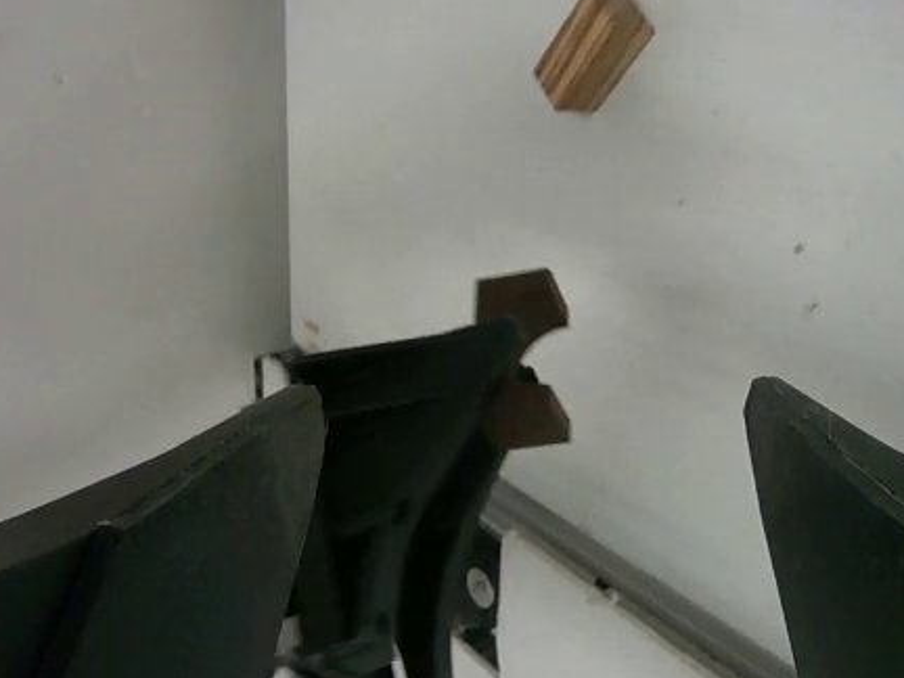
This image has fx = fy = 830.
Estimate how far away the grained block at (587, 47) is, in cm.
41.5
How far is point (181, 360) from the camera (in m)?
0.800
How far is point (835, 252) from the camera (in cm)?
35.8
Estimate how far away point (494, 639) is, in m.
0.601
